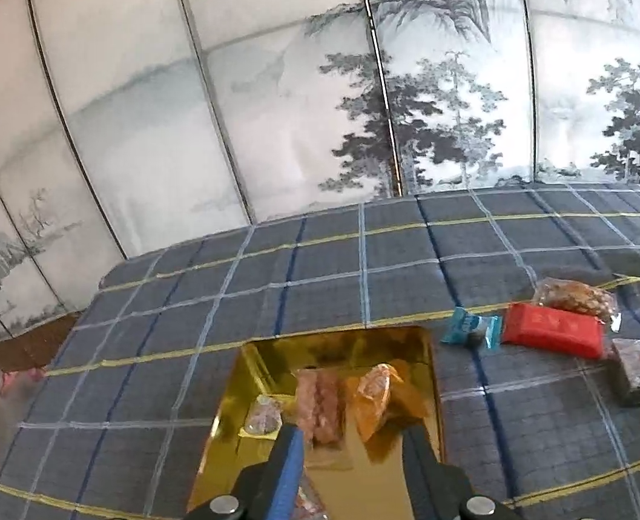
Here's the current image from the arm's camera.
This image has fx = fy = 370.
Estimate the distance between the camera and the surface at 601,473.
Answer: 0.184 m
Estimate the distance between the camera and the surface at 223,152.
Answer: 1.111 m
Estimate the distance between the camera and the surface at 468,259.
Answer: 0.457 m
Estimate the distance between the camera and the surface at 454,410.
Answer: 0.278 m
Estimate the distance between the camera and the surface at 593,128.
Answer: 0.976 m
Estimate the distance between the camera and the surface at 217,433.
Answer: 0.263 m
